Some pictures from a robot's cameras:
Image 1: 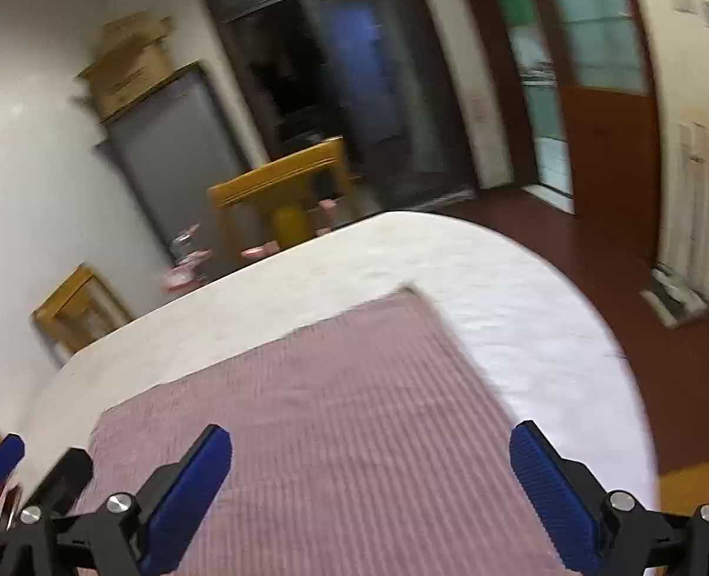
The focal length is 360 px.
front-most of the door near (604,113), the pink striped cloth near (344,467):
pink striped cloth
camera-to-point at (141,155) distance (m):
1.63
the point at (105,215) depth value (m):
1.46
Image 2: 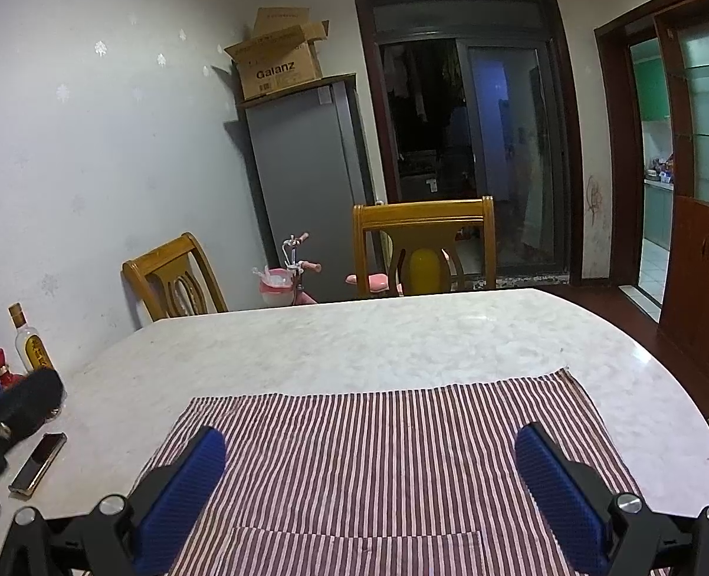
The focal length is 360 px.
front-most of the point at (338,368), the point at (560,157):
point at (338,368)
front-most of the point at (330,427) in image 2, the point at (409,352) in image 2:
point at (330,427) in image 2
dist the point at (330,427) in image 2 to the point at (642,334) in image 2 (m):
2.20
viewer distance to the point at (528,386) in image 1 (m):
0.31
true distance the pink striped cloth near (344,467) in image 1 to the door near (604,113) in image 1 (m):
1.97
